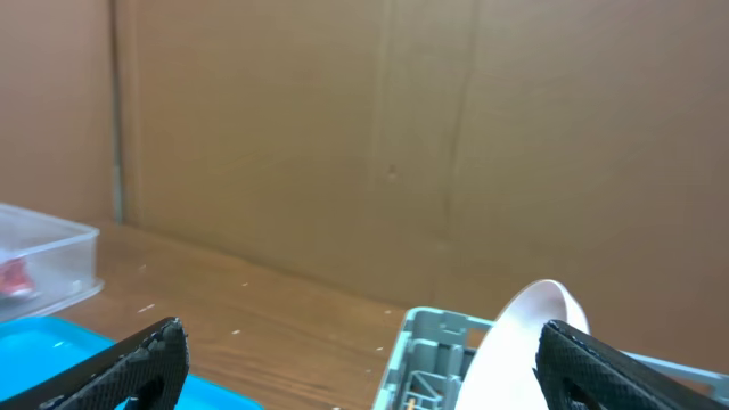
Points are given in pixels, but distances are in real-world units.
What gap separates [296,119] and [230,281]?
1.100 ft

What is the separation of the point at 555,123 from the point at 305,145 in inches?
16.62

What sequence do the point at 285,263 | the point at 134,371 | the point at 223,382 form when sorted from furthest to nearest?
the point at 285,263 → the point at 223,382 → the point at 134,371

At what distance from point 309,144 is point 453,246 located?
0.324 meters

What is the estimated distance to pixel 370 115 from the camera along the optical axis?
2.096 ft

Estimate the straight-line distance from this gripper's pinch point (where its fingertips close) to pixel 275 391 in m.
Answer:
0.405

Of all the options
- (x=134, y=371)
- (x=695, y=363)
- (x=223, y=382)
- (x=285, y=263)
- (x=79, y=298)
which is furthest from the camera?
(x=285, y=263)

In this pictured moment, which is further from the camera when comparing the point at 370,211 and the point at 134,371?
the point at 370,211

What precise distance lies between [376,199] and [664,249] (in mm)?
427

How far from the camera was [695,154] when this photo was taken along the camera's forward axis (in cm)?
47.1

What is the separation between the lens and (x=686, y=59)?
1.502 feet

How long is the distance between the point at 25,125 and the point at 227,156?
0.433 metres

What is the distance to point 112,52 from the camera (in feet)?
2.907

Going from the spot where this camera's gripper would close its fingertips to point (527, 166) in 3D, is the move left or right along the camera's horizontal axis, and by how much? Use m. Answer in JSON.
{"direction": "right", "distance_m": 0.251}

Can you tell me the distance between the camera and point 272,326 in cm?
57.1

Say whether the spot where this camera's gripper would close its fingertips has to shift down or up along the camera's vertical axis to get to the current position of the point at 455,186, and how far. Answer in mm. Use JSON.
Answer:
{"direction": "up", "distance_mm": 63}

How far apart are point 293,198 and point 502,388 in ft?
1.682

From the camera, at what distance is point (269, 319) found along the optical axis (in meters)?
0.592

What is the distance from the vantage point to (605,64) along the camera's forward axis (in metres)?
0.491

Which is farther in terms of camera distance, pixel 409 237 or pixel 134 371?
pixel 409 237

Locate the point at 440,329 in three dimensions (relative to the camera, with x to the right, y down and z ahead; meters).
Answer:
(0.097, 0.155, 0.452)

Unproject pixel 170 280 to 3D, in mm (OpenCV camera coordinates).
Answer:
(-356, 144, 685)

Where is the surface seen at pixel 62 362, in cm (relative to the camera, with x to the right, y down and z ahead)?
(-36.2, 19.3, 44.3)

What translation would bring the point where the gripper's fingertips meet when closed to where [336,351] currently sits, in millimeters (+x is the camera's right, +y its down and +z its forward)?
(-35, 176, 431)

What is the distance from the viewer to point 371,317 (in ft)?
2.062

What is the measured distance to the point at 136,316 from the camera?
561 millimetres
